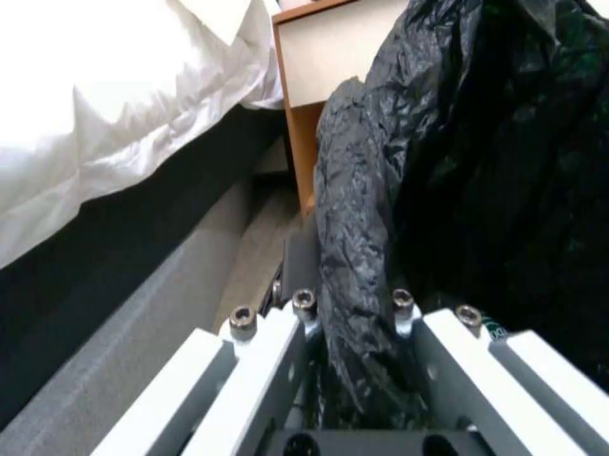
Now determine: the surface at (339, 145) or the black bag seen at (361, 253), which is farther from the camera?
surface at (339, 145)
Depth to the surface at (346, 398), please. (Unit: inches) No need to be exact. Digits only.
3
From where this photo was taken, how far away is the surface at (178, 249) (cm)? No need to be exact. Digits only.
55
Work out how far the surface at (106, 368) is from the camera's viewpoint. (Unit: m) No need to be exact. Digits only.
0.38
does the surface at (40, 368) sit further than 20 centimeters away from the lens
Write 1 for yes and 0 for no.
1
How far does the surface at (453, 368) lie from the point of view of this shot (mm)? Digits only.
77
